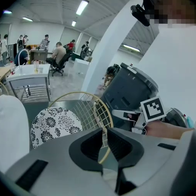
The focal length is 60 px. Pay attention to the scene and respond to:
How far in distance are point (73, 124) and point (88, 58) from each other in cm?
543.7

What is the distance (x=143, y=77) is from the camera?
41.6cm

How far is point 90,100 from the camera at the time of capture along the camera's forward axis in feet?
4.585

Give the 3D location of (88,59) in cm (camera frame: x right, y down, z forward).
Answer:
(-87.4, -331.4, 448.9)

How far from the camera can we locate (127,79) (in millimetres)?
592

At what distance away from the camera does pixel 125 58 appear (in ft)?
11.280

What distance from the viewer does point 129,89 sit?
1.903 ft

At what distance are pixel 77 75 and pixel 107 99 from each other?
8.269ft

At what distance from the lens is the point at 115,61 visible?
4174mm

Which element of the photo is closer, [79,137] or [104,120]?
[79,137]

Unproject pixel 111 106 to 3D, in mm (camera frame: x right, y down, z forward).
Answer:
(192, 118, 799)

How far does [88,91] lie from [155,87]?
3.477 ft

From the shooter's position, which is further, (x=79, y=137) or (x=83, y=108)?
(x=83, y=108)

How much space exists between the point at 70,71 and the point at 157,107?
336.4 cm

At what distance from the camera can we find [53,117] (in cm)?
40.4

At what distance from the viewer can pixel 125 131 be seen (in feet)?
0.250

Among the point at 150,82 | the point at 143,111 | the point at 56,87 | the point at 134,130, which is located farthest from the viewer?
the point at 56,87

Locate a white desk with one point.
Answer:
(29, 74)
